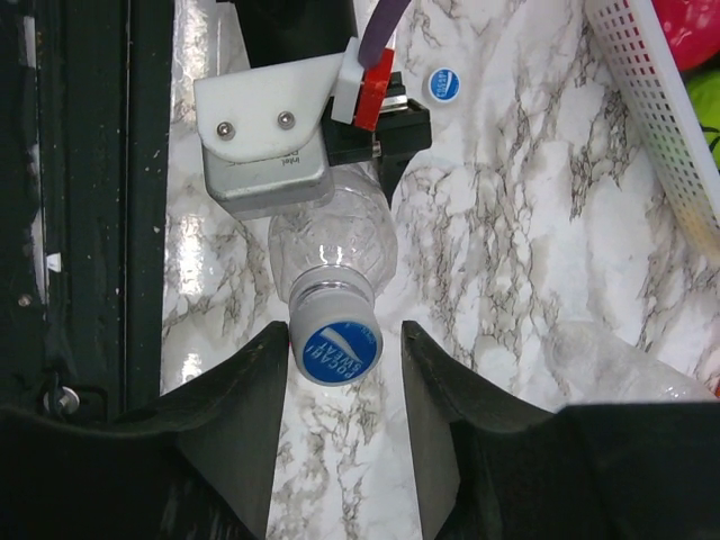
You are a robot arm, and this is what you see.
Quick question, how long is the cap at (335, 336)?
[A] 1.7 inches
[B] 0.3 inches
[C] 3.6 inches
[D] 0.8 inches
[A] 1.7 inches

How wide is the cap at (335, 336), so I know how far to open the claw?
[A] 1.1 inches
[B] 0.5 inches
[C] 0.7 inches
[A] 1.1 inches

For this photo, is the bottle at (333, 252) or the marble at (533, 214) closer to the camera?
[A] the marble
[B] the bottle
[B] the bottle

